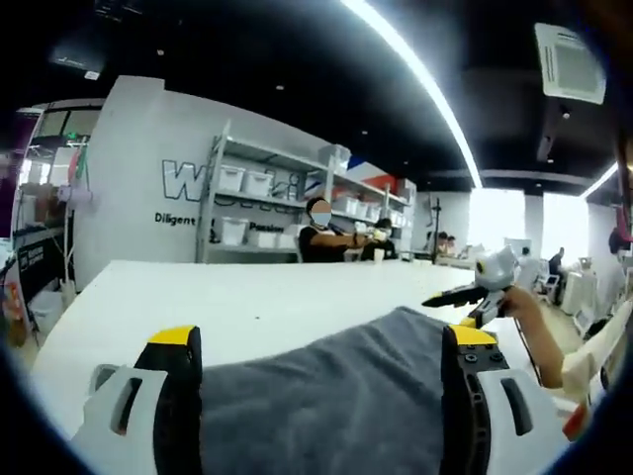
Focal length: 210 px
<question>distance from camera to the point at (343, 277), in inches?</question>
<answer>39.8 inches</answer>
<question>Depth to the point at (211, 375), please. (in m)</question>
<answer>0.206 metres</answer>
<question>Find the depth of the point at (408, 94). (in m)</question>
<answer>2.188 metres</answer>
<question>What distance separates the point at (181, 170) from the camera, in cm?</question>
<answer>204.1 centimetres</answer>
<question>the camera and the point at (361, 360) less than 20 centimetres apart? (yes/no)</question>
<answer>no</answer>
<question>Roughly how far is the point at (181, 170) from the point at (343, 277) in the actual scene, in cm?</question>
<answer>229.6 centimetres</answer>
